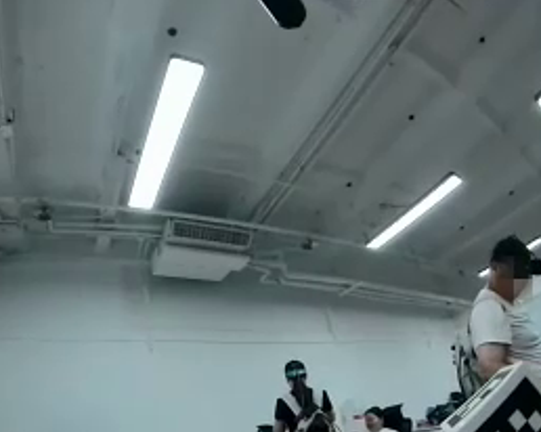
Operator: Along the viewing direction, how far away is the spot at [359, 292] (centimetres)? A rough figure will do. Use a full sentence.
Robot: The spot at [359, 292] is at a depth of 481cm.
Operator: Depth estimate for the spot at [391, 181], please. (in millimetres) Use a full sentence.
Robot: The camera is separated from the spot at [391, 181] by 4300mm.
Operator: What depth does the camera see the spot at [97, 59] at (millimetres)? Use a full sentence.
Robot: The spot at [97, 59] appears at a camera distance of 1918mm.
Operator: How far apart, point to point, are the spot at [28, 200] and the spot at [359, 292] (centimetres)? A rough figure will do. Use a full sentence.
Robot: Between the spot at [28, 200] and the spot at [359, 292], the distance is 441cm.
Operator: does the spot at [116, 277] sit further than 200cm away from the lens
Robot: Yes
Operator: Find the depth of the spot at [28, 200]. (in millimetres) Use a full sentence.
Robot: The range from the camera to the spot at [28, 200] is 2083mm.
